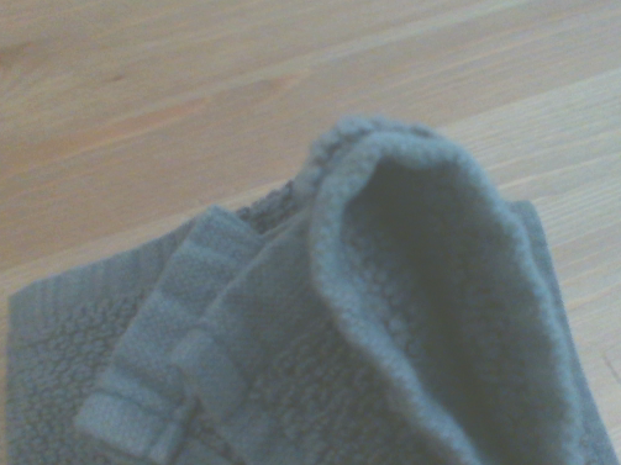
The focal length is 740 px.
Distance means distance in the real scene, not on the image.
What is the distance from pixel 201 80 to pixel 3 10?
8.7 cm

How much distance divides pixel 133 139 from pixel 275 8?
0.09 meters

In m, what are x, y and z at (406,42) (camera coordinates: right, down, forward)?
(0.044, -0.086, 0.338)

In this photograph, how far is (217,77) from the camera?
0.32 m

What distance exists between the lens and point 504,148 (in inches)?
12.79

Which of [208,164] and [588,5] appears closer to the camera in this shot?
[208,164]

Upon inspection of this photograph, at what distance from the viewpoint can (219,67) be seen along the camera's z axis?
32.1cm

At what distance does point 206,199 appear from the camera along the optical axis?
0.30m

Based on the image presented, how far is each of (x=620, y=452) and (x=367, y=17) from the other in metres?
0.21

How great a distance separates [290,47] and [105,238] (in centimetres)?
11.6

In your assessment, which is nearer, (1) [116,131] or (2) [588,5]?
(1) [116,131]

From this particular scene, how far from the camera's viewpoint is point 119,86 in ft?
1.02

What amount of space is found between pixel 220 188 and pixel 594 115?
17.2cm

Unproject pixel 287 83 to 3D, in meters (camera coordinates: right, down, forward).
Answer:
(-0.010, -0.065, 0.322)

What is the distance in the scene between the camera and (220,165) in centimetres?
30.4

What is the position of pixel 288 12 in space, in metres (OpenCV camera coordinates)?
(-0.010, -0.098, 0.335)

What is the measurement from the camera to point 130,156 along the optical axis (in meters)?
0.30

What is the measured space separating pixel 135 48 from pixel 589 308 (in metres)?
0.22

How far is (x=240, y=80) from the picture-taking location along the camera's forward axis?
0.32m

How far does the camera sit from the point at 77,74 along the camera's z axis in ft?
1.02
